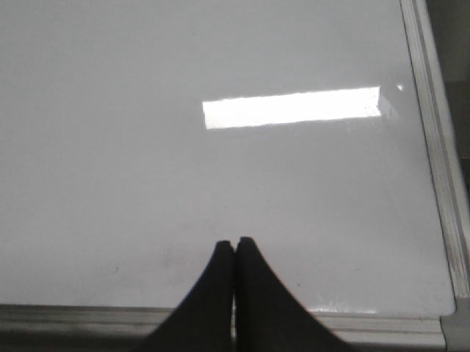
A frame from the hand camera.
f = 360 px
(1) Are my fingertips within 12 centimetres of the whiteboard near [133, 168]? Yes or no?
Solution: No
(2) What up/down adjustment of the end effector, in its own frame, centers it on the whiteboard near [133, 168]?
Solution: 2.9 centimetres down
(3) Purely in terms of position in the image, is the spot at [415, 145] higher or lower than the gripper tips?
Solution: Higher
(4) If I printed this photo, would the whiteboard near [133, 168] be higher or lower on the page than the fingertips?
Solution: Higher
